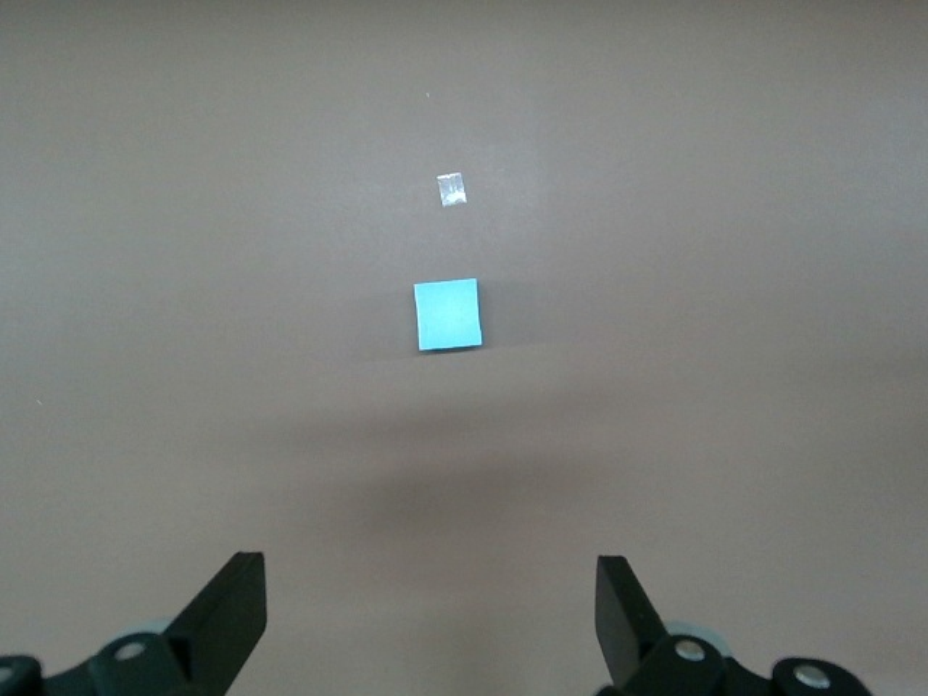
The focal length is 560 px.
Prompt: How far would the fingers have to move in a straight line to touch the blue block located at [445, 303] (millimetres)? Roughly is fine.
Response: 412 millimeters

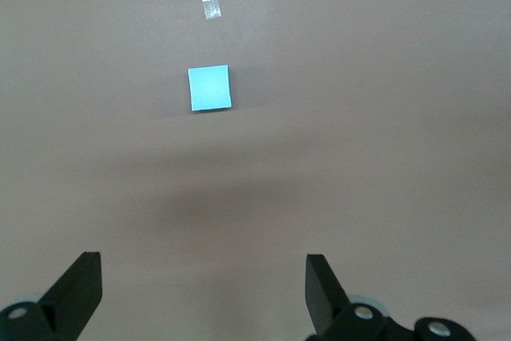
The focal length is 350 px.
Prompt: How far would the fingers have to move in a straight line to touch the blue block located at [209, 81] (millimetres)? Roughly is fine.
Response: 408 millimeters

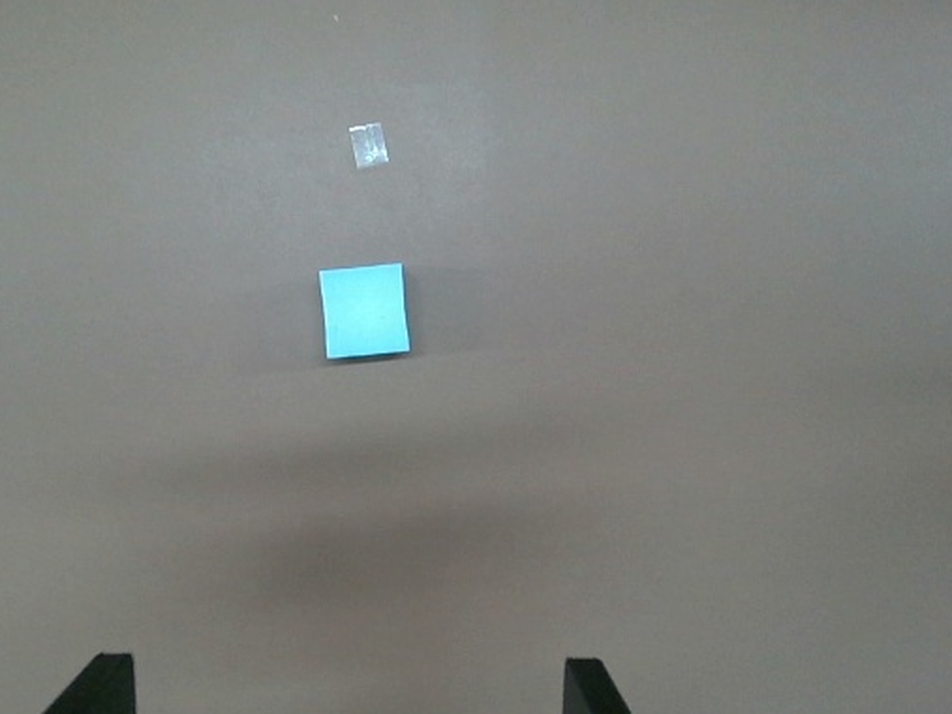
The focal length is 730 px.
Prompt: How far would the fingers have to move in a straight line to touch the blue block located at [361, 295] (millimetres)? Roughly is fine.
Response: 409 millimeters

